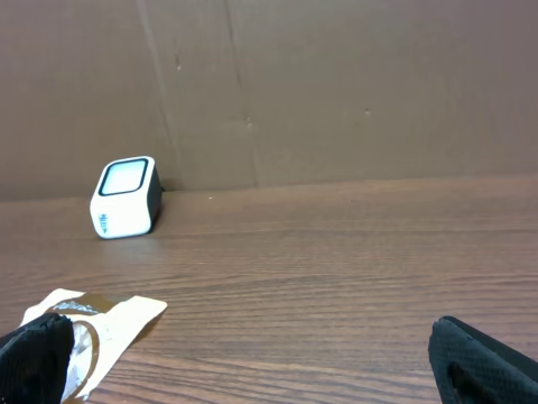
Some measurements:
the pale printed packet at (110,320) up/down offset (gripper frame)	down 208mm
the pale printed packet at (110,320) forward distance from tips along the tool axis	228mm
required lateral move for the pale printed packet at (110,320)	left
